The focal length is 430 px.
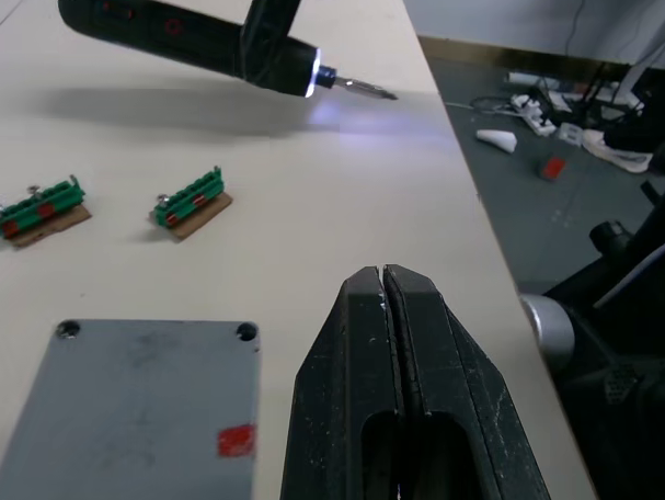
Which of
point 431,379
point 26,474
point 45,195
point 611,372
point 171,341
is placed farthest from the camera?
point 611,372

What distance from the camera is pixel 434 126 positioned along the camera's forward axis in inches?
13.88

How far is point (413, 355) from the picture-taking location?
65 mm

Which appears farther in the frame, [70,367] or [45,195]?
[45,195]

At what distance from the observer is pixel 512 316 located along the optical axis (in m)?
0.240

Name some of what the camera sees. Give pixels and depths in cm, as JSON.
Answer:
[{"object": "grey box", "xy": [133, 411], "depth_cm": 13.1}]

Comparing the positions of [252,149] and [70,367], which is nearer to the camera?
[70,367]

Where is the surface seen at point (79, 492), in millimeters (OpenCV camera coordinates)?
(-68, 65, 116)

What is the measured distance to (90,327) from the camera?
0.147 m

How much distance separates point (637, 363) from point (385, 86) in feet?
0.954

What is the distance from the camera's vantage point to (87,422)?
127 millimetres

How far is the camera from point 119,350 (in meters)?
0.143

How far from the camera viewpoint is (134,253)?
0.784ft

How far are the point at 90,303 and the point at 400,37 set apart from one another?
0.395 m

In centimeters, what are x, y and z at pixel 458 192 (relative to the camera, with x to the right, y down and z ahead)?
(9.0, -4.1, 30.3)

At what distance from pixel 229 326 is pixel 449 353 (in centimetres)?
10.4

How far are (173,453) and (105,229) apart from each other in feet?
0.541

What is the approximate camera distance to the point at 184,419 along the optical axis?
13.1 cm
